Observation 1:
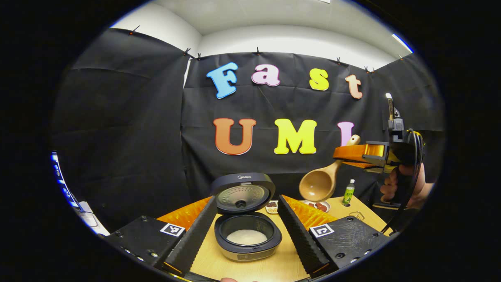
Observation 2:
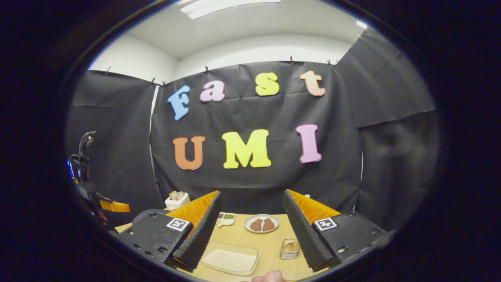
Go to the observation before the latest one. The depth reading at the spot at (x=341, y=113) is 83.7 cm.
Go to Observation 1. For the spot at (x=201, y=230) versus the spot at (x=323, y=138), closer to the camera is the spot at (x=201, y=230).
